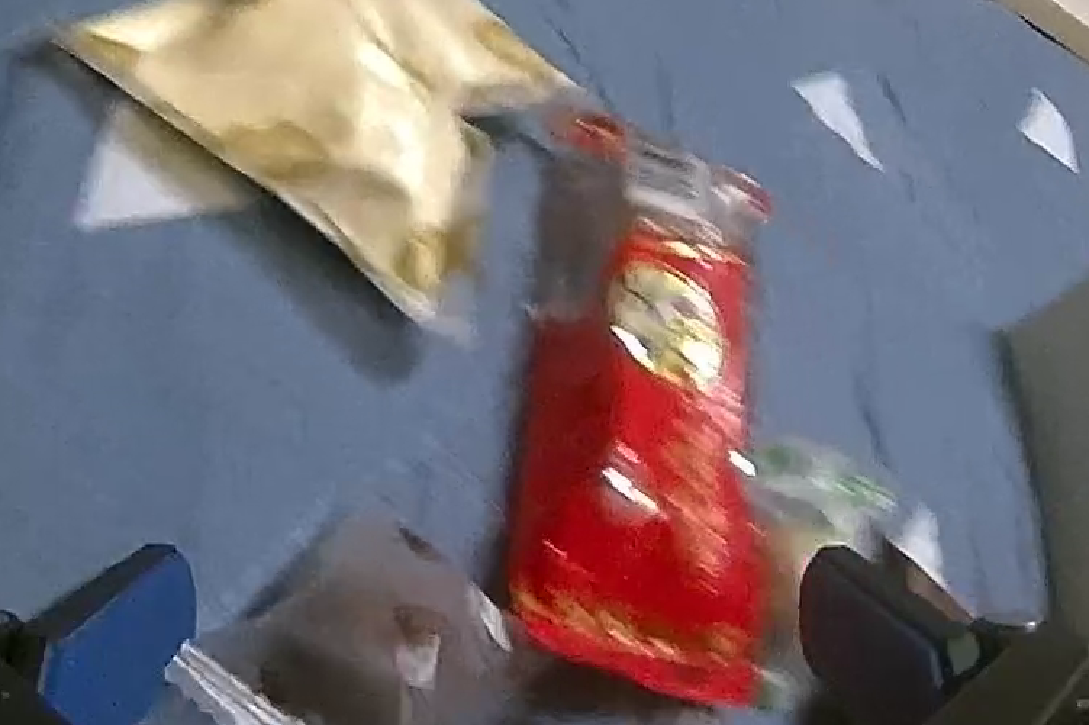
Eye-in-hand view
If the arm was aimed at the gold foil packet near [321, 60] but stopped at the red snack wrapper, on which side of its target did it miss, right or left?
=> Right
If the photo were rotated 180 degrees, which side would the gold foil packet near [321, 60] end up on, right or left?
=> Right
